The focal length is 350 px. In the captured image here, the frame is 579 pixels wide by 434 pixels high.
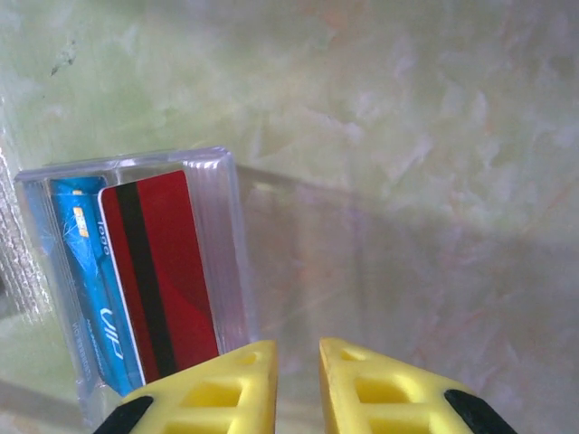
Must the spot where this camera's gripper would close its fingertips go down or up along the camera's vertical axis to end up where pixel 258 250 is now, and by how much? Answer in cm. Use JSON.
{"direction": "up", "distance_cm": 2.1}

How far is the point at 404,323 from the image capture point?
0.184 metres

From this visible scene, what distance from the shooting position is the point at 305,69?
0.499ft

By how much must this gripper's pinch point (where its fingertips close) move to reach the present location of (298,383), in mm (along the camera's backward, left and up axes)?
(-90, -2, -50)

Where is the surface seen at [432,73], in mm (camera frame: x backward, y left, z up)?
(-159, -64, 66)

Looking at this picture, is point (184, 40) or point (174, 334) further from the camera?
point (184, 40)

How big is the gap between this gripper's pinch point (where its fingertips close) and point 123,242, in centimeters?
6.6

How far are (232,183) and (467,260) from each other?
125 millimetres

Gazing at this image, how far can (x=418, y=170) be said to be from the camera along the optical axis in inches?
6.61

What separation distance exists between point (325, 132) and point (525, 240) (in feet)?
0.397

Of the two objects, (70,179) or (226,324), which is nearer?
(70,179)

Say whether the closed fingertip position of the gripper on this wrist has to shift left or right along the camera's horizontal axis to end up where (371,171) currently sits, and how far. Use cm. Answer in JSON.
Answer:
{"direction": "right", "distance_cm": 3.5}

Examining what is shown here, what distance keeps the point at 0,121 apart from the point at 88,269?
0.072 meters

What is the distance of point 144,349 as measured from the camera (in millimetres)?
121

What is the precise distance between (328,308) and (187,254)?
0.274ft

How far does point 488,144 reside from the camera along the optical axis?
17.0 cm

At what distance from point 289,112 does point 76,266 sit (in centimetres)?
10.9

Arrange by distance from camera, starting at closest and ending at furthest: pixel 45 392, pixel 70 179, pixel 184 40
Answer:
pixel 70 179 < pixel 184 40 < pixel 45 392

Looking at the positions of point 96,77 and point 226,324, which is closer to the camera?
point 96,77

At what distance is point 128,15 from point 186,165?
0.207 feet

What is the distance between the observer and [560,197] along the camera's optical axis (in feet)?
0.592

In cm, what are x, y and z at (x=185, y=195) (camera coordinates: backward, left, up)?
(-12.0, 3.7, 0.7)

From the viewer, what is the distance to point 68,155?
0.147m

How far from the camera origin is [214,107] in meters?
0.150

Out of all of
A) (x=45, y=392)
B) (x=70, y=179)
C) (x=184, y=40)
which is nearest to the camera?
(x=70, y=179)

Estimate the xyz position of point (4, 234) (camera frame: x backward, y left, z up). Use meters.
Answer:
(-0.150, 0.124, -0.007)

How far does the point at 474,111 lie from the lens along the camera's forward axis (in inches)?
6.52
